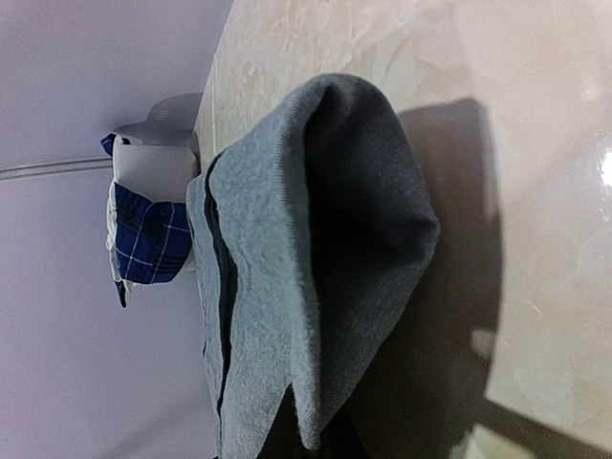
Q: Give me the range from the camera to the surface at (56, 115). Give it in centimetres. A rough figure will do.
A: 46cm.
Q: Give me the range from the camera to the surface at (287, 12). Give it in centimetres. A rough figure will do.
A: 16cm.
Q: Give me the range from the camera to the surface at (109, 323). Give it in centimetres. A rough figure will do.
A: 69cm.
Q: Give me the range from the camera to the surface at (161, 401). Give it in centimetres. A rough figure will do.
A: 71cm.
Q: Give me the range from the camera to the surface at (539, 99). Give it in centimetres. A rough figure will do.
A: 5cm.
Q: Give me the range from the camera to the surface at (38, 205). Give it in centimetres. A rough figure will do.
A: 65cm.
